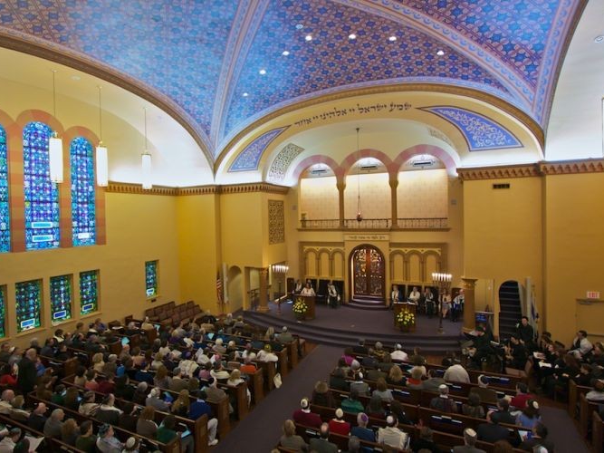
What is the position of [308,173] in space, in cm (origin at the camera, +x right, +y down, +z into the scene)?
(26, -244, 1744)

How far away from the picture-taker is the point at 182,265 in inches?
623

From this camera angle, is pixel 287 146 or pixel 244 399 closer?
pixel 244 399

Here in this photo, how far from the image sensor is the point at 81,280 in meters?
12.0

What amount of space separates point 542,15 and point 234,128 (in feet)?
31.8

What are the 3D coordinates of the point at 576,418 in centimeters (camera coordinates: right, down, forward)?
(536, 375, 773)

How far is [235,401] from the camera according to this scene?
765 centimetres

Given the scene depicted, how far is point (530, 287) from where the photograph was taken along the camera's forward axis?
1121 centimetres

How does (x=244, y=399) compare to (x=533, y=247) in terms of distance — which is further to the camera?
(x=533, y=247)

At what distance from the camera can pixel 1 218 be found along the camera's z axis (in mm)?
9852

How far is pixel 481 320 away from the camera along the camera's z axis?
13.7 metres

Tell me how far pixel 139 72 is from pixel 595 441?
13.2 m

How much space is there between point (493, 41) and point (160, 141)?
37.3ft

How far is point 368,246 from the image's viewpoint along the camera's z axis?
16.0 m

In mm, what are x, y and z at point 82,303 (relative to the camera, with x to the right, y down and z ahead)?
(-7177, 2534, 11948)

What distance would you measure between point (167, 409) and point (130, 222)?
8.81 meters

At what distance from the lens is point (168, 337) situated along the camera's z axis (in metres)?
10.2

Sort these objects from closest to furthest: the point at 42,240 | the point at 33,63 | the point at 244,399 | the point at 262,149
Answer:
the point at 244,399 → the point at 33,63 → the point at 42,240 → the point at 262,149

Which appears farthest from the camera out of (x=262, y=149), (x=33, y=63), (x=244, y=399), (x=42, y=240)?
(x=262, y=149)

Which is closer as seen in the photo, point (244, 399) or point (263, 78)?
point (244, 399)

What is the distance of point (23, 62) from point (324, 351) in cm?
1119

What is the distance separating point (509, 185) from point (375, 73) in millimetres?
5123

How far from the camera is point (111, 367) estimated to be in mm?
7585
